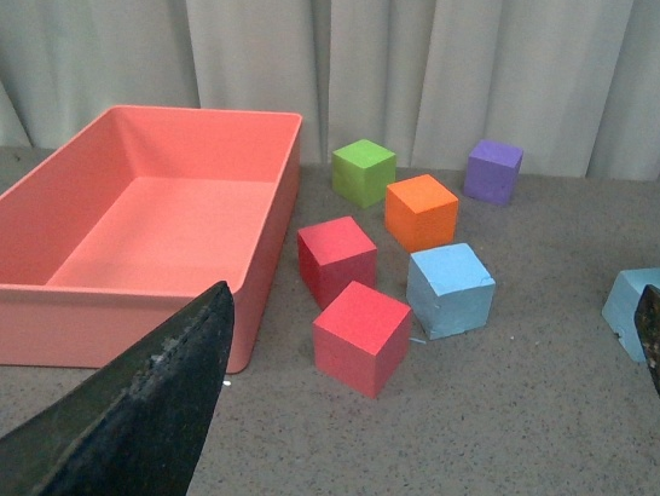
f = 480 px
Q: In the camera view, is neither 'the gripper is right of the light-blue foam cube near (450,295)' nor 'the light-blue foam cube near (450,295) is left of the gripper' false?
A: no
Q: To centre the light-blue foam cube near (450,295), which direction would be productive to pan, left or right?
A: right
